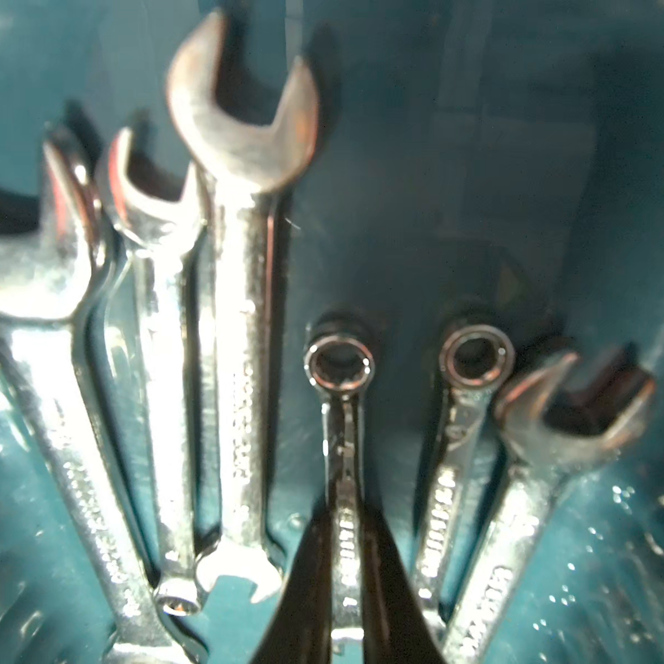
**Question:** The short combination wrench near (551, 455) is the target. How far do I shift sideways and vertically to align?
**Answer:** 40 millimeters to the right / 34 millimeters up.

**Question:** What is the distance that the fingertips are from the broad open-end wrench near (24, 284)?
**Answer:** Roughly 86 millimeters.

